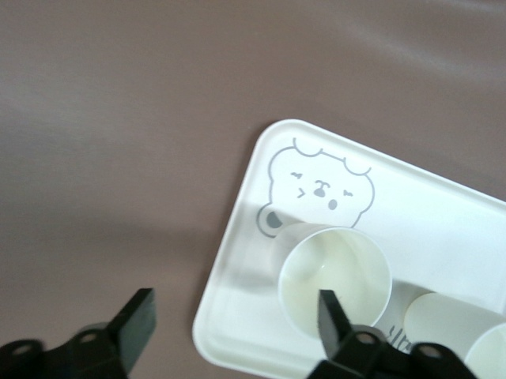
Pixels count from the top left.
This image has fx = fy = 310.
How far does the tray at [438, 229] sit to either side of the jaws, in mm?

The lateral shift required before the jaws line up with the tray at [438, 229] is 185 mm right.

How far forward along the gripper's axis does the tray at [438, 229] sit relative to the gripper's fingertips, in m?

The remaining forward travel before the fingers are even with the tray at [438, 229] is 0.129 m.

